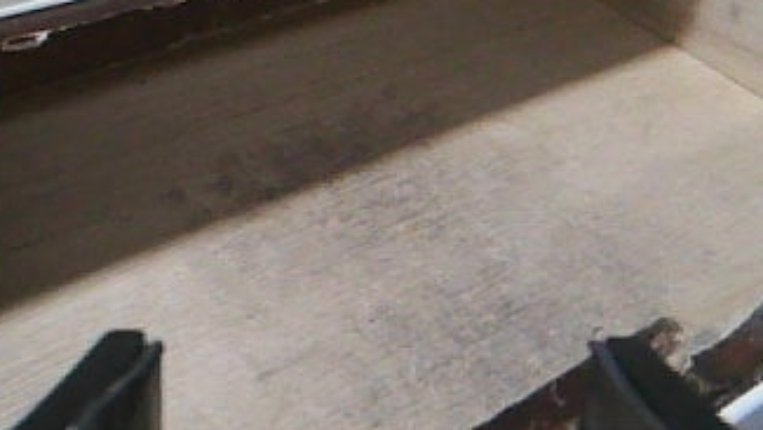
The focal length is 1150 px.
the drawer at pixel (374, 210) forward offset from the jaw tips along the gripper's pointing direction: 204 millimeters
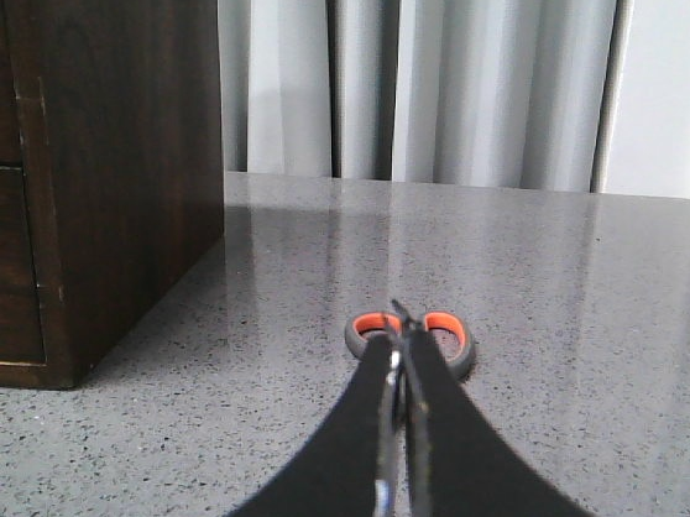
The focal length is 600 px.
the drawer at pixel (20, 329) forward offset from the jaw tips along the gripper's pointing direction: 162 millimeters
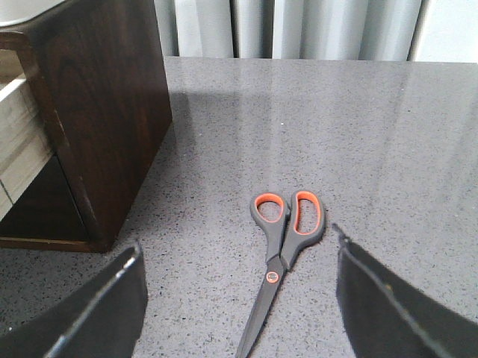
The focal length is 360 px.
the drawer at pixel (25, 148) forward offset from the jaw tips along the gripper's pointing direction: 141 millimeters
